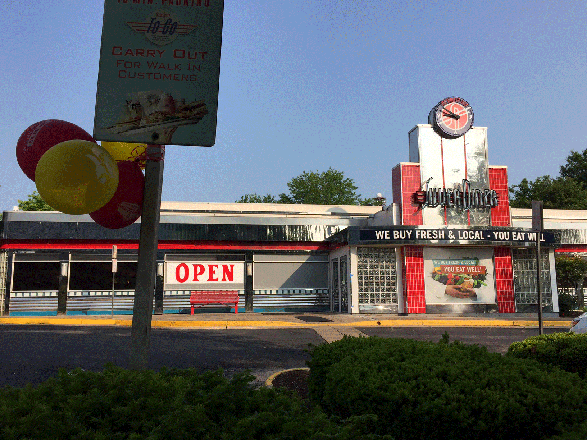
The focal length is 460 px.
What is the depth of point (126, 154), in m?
3.984
